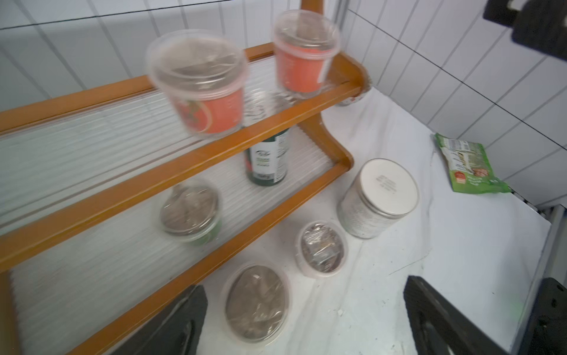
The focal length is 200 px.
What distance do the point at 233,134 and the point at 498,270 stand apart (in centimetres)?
46.6

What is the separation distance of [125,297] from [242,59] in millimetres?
294

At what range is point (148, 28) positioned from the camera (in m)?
0.368

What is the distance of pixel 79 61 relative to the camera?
1.090ft

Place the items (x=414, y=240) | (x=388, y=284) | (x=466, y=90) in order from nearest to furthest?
(x=388, y=284), (x=414, y=240), (x=466, y=90)

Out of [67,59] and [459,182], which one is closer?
[67,59]

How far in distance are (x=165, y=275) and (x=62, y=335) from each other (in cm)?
10.7

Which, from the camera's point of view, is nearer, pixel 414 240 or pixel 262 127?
pixel 262 127

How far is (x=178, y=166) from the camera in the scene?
165mm

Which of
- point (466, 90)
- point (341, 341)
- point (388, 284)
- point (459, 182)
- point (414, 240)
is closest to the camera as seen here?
point (341, 341)

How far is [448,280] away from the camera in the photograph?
31.3 centimetres

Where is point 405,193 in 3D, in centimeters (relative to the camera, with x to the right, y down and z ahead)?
(15.0, 1.9, 25.9)

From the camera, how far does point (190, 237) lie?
0.734 feet

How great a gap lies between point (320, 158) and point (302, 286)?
220 mm

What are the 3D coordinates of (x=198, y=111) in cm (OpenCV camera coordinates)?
(-7.4, -4.9, 15.8)

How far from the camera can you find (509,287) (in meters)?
0.321

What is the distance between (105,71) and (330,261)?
1.623ft

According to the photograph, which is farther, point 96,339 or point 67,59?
point 67,59

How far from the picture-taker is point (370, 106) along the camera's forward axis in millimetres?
508

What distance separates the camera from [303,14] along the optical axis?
0.676ft

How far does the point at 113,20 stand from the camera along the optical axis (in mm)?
329

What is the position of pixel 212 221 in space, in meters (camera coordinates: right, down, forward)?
(-0.094, 0.049, 0.237)

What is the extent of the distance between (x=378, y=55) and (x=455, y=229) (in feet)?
1.479
